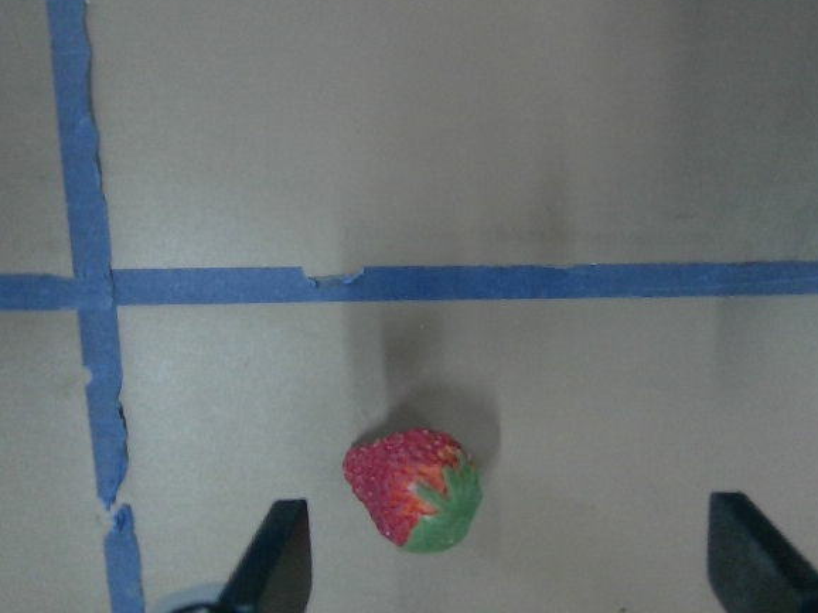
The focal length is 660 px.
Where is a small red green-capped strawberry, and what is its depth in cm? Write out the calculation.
Position in the image: (413, 477)
Opposite edges: (386, 436), (456, 542)
Apparent size = √((456 - 386)² + (542 - 436)²) = 127 px
True size ≈ 3.2 cm
Distance = focal length × true size / apparent size = 660 × 3.2 / 127 = 16.6 cm
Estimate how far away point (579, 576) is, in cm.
20.7
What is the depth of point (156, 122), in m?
0.167
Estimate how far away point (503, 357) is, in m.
0.189
